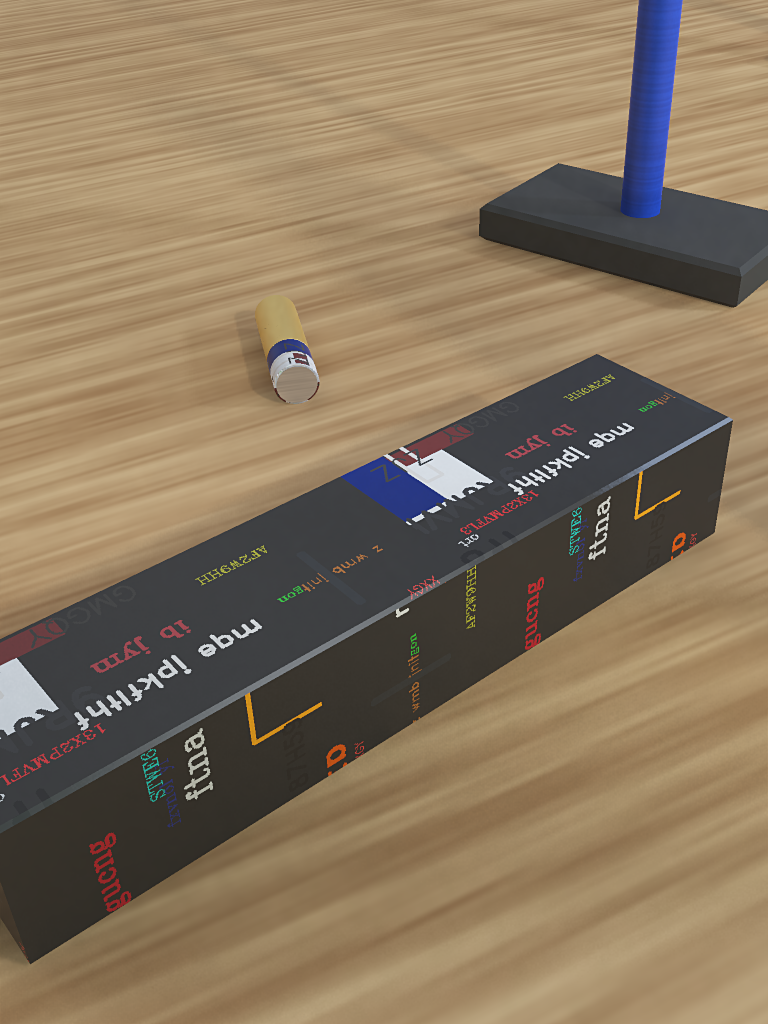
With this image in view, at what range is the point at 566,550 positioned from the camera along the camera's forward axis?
268 millimetres

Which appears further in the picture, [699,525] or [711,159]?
[711,159]

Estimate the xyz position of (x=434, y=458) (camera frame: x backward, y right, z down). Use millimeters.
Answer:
(-280, 12, -13)

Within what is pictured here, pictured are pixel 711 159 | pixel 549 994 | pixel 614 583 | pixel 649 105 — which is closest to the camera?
pixel 549 994

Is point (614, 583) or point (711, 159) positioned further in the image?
point (711, 159)

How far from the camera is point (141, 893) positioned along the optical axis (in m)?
0.23

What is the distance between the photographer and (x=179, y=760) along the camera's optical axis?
21.6 cm

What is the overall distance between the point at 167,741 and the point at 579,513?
0.348ft

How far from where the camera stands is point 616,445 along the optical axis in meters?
0.28

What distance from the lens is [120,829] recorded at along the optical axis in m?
0.21

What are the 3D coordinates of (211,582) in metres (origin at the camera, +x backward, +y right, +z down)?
(-0.245, -0.036, 0.015)

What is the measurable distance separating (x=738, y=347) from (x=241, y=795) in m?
0.24

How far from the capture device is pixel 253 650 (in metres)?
0.23

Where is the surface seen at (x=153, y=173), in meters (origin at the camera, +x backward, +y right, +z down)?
(-0.541, -0.105, -0.154)

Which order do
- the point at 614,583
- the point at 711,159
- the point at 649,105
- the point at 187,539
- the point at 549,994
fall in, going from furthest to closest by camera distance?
the point at 711,159 > the point at 649,105 > the point at 187,539 > the point at 614,583 > the point at 549,994

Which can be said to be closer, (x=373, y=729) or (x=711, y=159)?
(x=373, y=729)

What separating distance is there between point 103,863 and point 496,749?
3.36 inches

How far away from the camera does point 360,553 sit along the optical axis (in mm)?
251

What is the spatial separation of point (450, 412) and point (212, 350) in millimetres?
90

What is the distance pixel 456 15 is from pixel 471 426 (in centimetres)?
54.5

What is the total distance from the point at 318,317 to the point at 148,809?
0.24 metres

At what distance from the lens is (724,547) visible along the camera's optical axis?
0.31 metres

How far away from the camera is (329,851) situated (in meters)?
0.23
